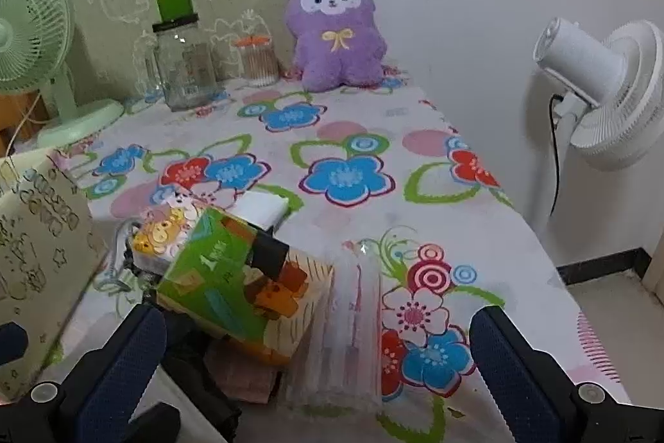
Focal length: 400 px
Q: Please report the distance between the lens and the white floor fan near x=625, y=83. Tell me briefly.
A: I'd estimate 18.5 inches.
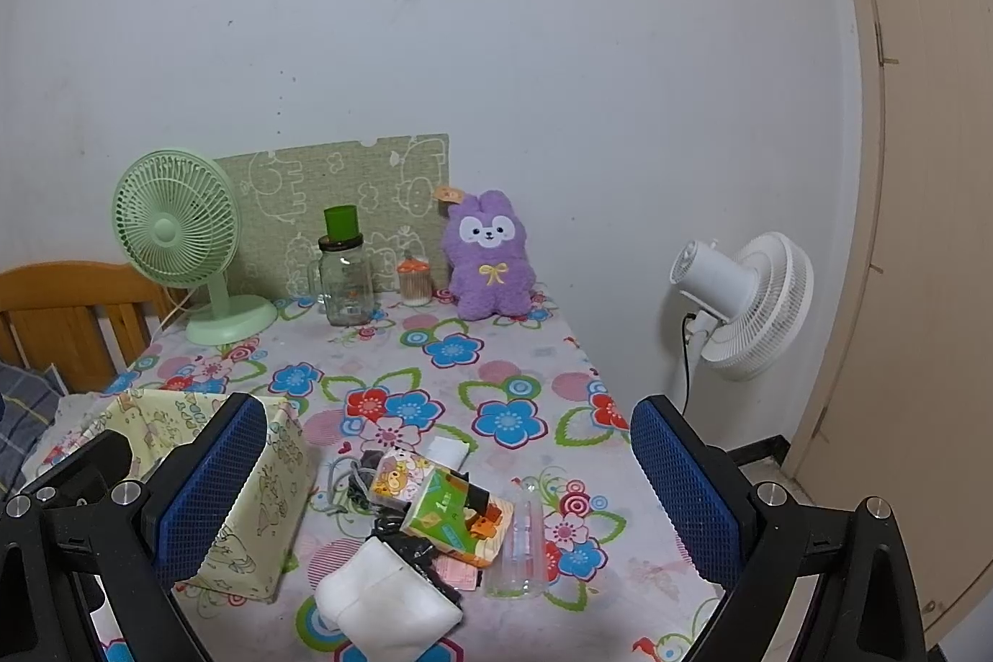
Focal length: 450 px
Q: Please report the distance between the lens and the purple plush rabbit. Tell me briefly.
A: I'd estimate 27.6 inches.
